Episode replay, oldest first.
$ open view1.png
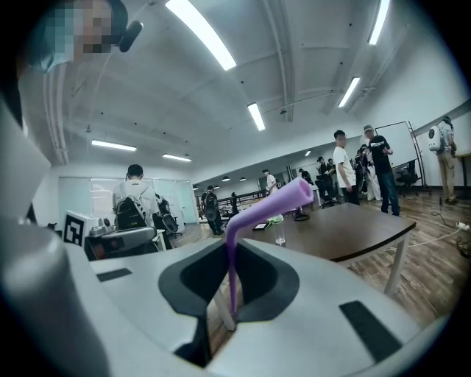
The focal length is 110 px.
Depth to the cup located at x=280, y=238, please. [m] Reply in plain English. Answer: About 0.60m.
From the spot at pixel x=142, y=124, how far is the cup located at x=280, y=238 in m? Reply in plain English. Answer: Estimated: 4.27m.
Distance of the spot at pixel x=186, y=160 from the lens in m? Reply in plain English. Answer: Estimated at 4.32m.
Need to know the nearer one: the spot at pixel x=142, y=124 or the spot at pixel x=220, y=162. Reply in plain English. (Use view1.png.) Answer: It looks like the spot at pixel x=142, y=124 is nearer.
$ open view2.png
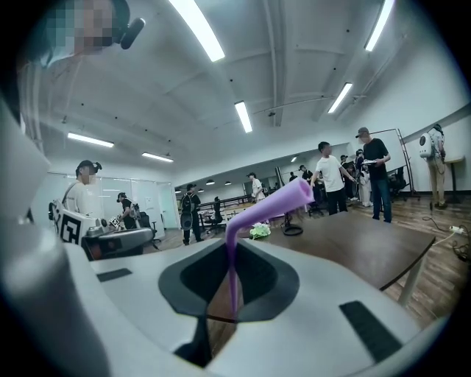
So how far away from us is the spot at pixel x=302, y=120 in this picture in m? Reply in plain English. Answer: Around 3.57m.
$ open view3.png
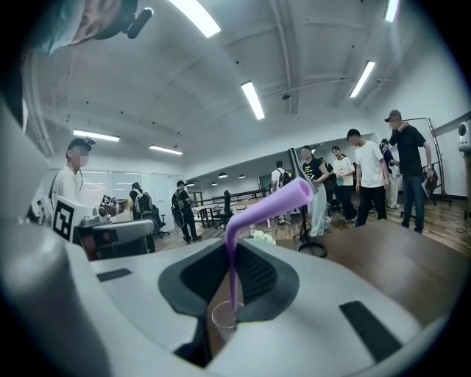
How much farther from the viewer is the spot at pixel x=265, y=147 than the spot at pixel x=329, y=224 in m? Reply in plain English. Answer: The spot at pixel x=265, y=147 sits 1.77m further back.
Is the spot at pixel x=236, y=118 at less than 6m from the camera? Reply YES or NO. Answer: YES
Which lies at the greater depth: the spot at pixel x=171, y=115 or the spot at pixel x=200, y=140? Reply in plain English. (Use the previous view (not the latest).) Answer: The spot at pixel x=200, y=140, by depth.
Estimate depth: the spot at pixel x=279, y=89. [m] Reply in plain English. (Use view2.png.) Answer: The camera is 2.25m from the spot at pixel x=279, y=89.
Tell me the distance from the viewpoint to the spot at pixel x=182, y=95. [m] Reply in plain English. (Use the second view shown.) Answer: It's roughly 2.14m from the lens.
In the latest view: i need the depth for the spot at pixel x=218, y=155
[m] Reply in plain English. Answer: 4.48m or so.
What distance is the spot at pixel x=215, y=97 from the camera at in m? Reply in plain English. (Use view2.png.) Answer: Estimated at 2.45m.
